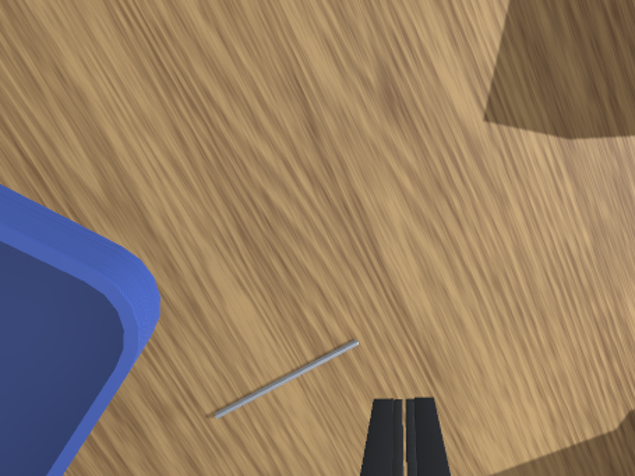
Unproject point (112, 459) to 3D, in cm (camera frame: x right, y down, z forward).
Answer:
(-9.0, 10.0, 26.7)

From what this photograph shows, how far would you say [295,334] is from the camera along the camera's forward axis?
0.839ft

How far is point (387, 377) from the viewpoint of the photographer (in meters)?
0.264

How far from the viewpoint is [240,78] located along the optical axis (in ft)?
0.740

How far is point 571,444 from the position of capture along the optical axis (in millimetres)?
280

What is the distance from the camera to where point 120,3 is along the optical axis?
8.56 inches

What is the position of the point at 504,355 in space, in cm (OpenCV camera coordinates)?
(9.7, 6.1, 26.4)

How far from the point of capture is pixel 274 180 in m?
0.237

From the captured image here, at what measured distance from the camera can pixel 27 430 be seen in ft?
0.848

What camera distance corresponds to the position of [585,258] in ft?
0.826

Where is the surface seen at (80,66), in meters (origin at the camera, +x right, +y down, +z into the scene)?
(-0.091, -0.068, 0.223)

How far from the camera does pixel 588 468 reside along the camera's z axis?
284 millimetres
